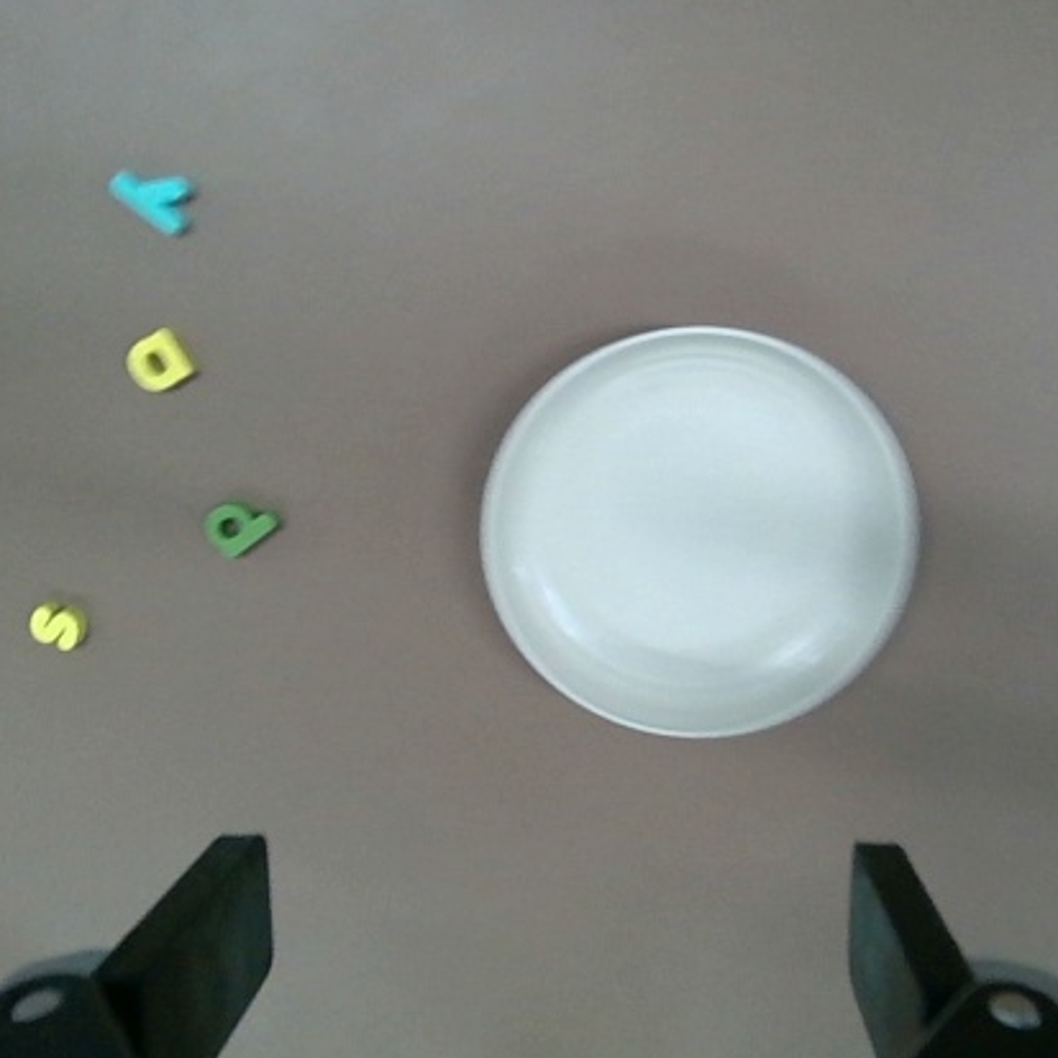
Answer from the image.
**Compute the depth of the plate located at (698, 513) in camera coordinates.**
Depth: 0.479 m.

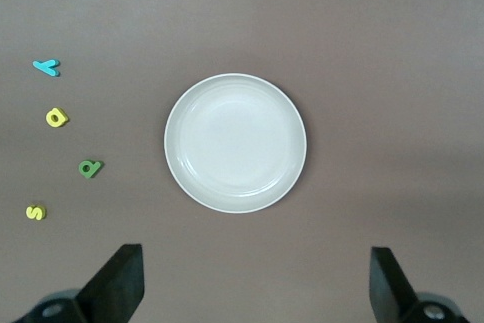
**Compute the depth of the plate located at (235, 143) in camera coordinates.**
Depth: 0.559 m.

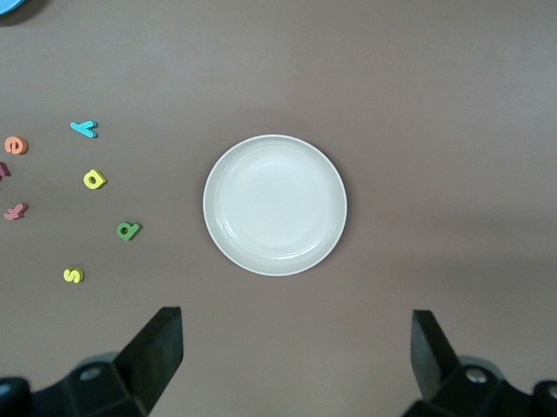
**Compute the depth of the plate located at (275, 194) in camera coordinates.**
Depth: 0.557 m.

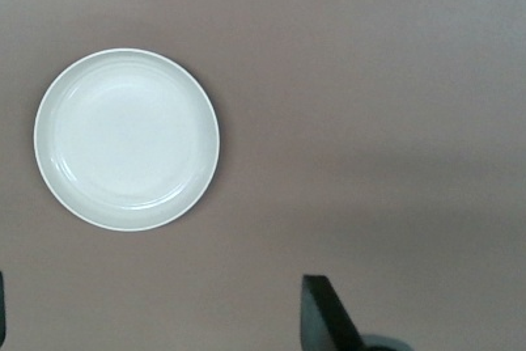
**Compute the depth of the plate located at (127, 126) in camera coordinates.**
Depth: 0.559 m.

